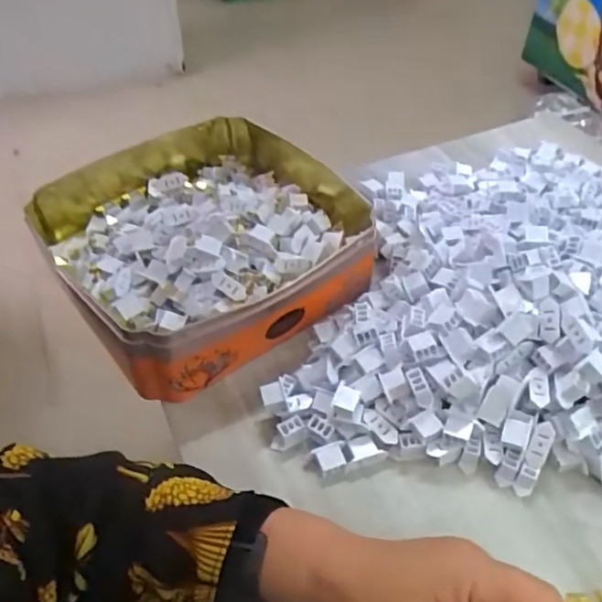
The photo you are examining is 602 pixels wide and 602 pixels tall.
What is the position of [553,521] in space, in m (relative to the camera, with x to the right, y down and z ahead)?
(0.176, 0.154, 0.407)

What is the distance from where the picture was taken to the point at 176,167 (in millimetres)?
669

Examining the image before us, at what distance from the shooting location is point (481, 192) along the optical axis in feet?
1.974

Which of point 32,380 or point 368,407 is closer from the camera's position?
point 368,407

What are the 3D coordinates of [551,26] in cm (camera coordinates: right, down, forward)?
(88.7, -97.5, 207.7)

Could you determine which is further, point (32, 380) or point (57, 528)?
point (32, 380)

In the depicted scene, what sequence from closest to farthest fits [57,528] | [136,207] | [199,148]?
[57,528]
[136,207]
[199,148]

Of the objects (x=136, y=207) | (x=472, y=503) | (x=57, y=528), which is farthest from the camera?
(x=136, y=207)

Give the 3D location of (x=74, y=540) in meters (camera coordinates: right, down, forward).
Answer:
(-0.131, 0.138, 0.338)

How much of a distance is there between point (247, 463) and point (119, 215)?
30.4 cm

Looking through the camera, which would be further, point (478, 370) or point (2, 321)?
point (2, 321)

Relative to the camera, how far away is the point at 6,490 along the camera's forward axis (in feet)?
1.064

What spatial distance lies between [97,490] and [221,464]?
0.110 metres

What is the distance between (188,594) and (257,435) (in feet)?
0.422

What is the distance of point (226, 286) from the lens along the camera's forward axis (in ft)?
1.572

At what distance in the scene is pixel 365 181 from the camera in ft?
2.166

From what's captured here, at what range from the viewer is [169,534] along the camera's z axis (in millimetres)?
340

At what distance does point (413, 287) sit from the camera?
1.648ft

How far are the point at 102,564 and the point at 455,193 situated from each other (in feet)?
1.591

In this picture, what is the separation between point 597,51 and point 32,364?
2026 millimetres

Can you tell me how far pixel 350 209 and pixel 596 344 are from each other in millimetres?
266

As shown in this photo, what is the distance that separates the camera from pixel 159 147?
0.670 metres

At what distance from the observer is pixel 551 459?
1.393ft
